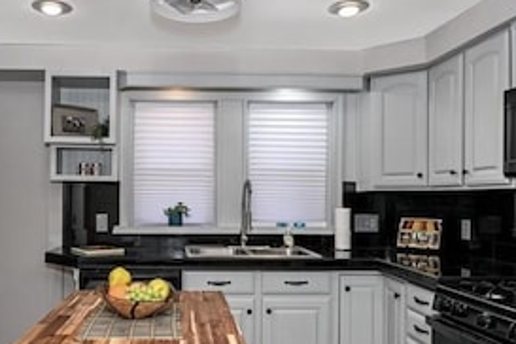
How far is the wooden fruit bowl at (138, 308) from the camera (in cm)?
185.3
